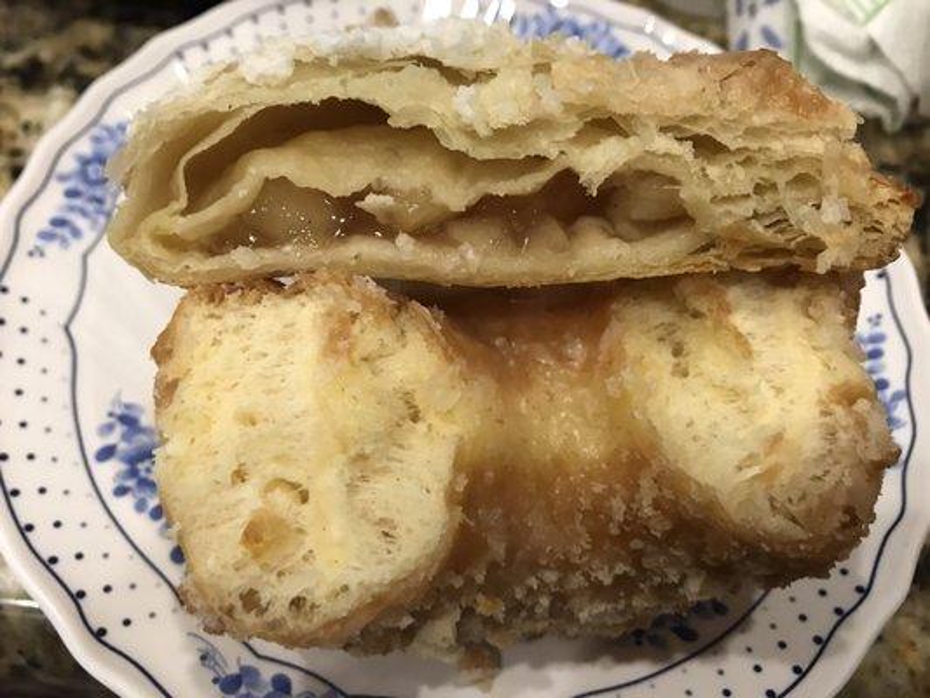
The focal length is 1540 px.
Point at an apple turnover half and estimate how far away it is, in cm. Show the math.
Position in the image: (494, 168)
Edges: (117, 161), (913, 203)
Apparent size = sqrt((913 - 117)**2 + (203 - 161)**2) = 797 px
Real size ~ 11.0 cm
Distance from the camera = focal length * real size / apparent size = 1540 * 11.0 / 797 = 21.3 cm
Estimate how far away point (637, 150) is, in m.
0.207
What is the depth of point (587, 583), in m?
0.230
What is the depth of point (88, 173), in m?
0.289
